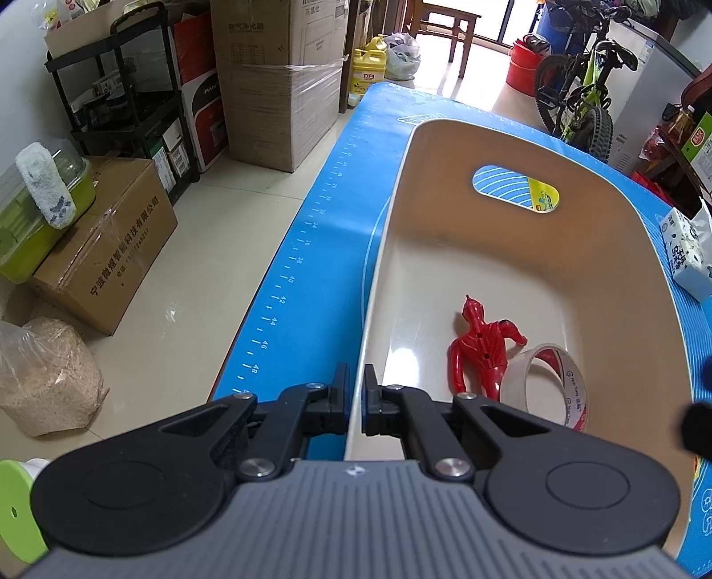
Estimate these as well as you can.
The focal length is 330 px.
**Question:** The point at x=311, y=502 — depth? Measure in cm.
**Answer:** roughly 5.0 cm

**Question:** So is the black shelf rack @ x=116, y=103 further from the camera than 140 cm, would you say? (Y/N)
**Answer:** N

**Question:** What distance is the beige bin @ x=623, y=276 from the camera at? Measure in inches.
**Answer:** roughly 8.1 in

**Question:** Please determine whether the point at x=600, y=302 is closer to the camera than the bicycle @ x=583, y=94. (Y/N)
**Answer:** Y

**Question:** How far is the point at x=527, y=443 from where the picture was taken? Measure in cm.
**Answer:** roughly 6.2 cm

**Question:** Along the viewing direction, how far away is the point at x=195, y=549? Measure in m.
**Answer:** roughly 0.035 m

